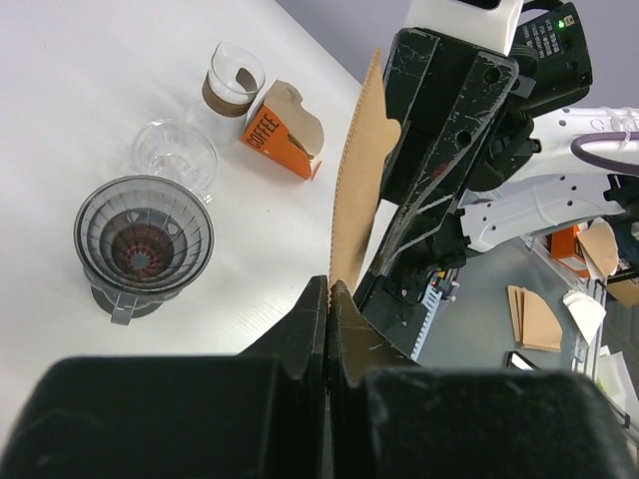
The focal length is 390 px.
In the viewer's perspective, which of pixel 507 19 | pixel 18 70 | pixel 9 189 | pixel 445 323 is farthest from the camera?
pixel 445 323

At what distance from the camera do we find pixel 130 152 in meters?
0.539

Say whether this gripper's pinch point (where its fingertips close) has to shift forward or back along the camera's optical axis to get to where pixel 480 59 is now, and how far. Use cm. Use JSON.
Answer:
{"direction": "forward", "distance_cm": 4.0}

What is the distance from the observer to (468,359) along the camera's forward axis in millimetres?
718

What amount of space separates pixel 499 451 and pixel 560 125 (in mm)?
400

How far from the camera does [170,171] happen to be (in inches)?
21.50

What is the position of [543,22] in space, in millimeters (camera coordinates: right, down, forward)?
(142, -141, 250)

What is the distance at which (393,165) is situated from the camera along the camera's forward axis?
22.4 cm

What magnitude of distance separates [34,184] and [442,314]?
0.661 metres

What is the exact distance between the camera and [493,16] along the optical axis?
0.191 meters

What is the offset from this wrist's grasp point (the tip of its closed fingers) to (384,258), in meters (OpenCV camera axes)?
(0.029, -0.010, 0.046)

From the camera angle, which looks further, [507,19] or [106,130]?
[106,130]

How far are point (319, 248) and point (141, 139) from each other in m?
0.309

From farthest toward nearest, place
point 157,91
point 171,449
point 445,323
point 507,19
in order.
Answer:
point 445,323 → point 157,91 → point 507,19 → point 171,449

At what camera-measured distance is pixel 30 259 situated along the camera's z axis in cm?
44.6

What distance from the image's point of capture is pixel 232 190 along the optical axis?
0.597 m

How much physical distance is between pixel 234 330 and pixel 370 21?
0.641 meters

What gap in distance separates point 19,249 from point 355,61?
0.704 metres

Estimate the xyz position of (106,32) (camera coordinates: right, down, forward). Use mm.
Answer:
(-326, -310, 576)

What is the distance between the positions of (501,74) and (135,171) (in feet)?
1.606

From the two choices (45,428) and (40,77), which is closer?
(45,428)

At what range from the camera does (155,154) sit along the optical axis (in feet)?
1.804

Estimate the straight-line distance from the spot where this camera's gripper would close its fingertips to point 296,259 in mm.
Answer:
467

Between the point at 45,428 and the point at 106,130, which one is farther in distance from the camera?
the point at 106,130

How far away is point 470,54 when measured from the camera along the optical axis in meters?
0.193

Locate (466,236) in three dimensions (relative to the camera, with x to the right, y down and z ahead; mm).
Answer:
(220, -6, 602)

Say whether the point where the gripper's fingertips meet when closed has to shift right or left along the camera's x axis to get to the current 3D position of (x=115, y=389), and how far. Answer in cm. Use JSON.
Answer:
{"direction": "left", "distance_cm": 1.9}
